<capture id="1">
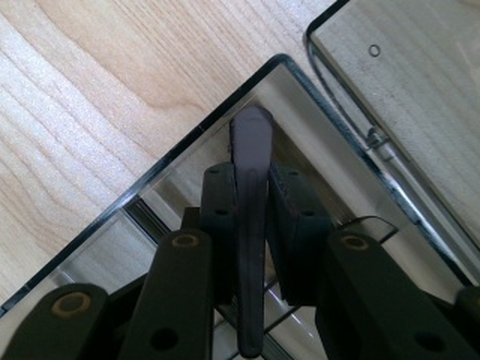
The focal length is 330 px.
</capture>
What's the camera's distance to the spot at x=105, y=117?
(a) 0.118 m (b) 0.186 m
(a) 0.118 m

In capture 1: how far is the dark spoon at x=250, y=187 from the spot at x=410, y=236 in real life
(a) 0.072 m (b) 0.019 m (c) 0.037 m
(a) 0.072 m

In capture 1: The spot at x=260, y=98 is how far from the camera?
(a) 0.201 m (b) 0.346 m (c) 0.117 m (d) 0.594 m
(c) 0.117 m

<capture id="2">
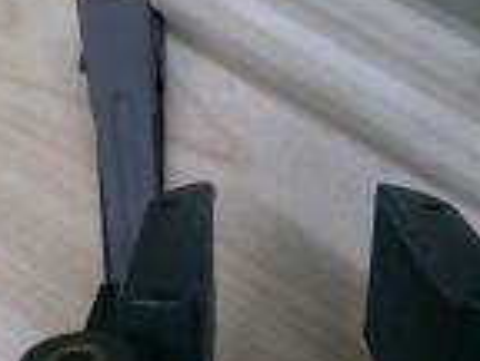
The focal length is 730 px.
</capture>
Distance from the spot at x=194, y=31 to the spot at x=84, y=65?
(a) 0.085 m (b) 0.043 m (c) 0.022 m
(c) 0.022 m

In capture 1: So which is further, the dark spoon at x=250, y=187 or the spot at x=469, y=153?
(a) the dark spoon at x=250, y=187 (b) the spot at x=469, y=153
(b) the spot at x=469, y=153

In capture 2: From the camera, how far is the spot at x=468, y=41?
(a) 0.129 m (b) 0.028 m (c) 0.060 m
(a) 0.129 m

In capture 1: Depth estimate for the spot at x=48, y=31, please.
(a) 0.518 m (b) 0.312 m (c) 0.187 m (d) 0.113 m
(d) 0.113 m

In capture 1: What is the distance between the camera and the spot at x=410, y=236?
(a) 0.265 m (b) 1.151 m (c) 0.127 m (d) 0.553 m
(c) 0.127 m

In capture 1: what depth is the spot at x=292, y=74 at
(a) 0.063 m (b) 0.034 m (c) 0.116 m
(c) 0.116 m

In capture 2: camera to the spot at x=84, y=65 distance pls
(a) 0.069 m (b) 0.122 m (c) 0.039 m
(b) 0.122 m

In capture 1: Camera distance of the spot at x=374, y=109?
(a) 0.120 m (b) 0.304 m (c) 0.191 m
(a) 0.120 m

